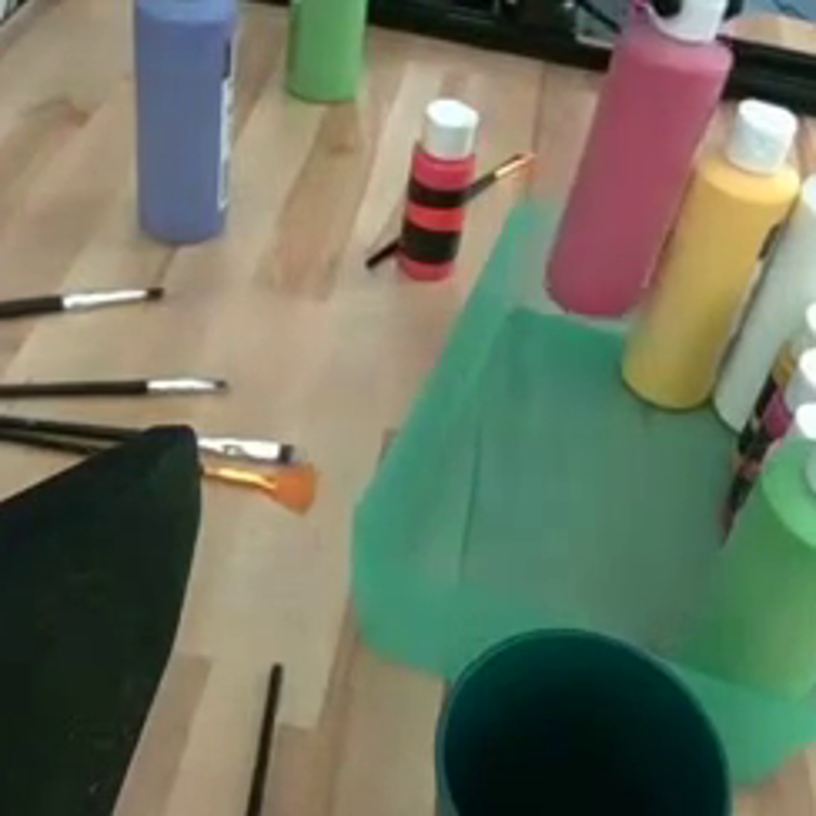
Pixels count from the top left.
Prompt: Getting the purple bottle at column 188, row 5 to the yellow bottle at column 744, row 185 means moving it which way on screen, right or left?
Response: Right.

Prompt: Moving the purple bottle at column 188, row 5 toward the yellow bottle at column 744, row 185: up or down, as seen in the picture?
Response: Down.

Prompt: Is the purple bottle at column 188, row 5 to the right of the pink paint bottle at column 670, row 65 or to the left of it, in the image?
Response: Left.

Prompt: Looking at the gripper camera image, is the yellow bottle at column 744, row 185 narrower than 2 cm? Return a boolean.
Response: False

